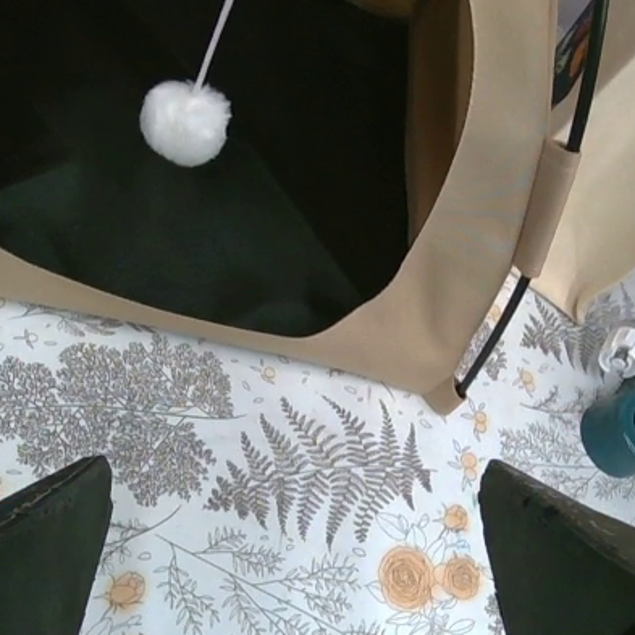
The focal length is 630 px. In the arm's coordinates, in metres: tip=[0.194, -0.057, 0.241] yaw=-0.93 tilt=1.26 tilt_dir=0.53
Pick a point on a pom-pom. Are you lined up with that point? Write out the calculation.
Pom-pom: pixel (185, 117)
Spot straight below the gripper: (160, 566)
Error right in the picture ≈ -0.024 m (as if seen from straight overhead; perspective puts the point's pixel right of the landing spot)
Error up in the picture ≈ 0.183 m
Picture right, in the arm's axes = (cos(yaw), sin(yaw)) = (cos(-0.93), sin(-0.93)) = (0.598, -0.802)
Picture up, in the arm's axes = (-sin(yaw), cos(yaw)) = (0.802, 0.598)
Move = error right * picture right + error up * picture up = -0.024 * (0.598, -0.802) + 0.183 * (0.802, 0.598) = (0.132, 0.129) m
Goal = tip + move = (0.194, -0.057) + (0.132, 0.129) = (0.326, 0.072) m
Distance to move = sqrt(0.132^2 + 0.129^2) = 0.185 m
Lined up (within 0.02 m)? 0.185 >= 0.02, so no
